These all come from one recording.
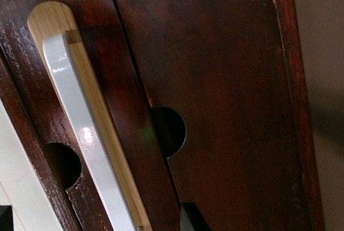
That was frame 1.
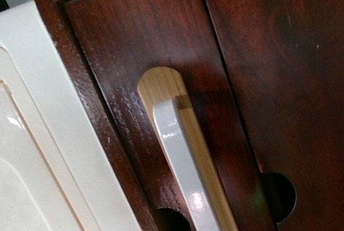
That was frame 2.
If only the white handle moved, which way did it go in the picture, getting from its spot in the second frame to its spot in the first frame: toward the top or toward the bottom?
Toward the top
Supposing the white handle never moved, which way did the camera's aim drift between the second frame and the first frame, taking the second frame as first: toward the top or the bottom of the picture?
The bottom
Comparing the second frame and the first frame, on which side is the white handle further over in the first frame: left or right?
Left
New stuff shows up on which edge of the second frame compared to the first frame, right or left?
Left
